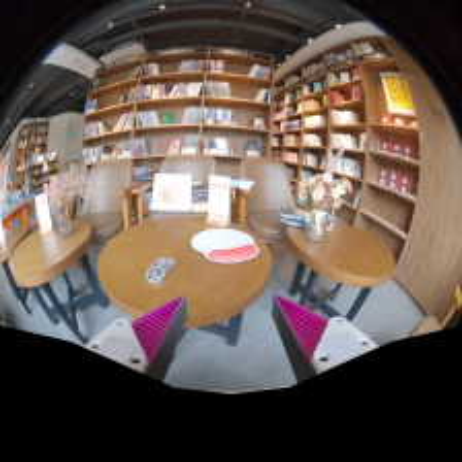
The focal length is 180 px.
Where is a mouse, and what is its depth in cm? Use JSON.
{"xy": [159, 269], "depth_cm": 46.5}
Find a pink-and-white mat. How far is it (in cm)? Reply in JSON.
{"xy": [225, 246], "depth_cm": 64.8}
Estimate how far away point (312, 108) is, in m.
2.38
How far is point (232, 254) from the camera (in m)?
0.57
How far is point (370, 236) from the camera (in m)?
0.85
